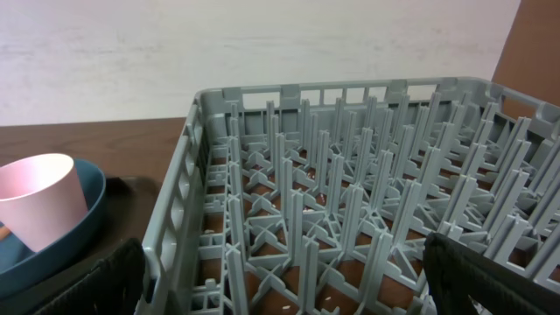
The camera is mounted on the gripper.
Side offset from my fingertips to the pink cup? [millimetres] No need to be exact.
211 mm left
